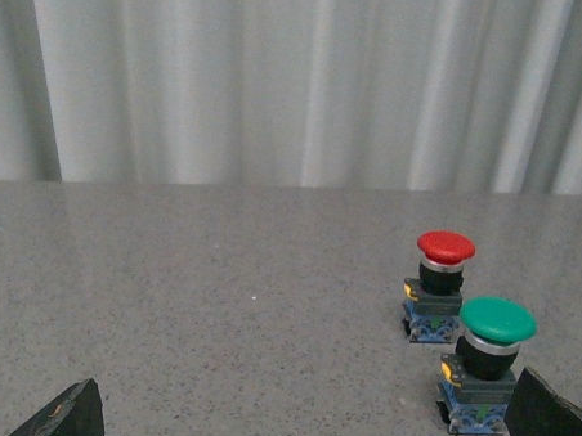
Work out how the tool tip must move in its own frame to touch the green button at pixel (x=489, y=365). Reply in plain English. Using the gripper's own axes, the move from the fingertips to the green button at pixel (x=489, y=365) is 118 mm to the right, 104 mm down and 136 mm forward.
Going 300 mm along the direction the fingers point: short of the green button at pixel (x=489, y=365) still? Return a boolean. False
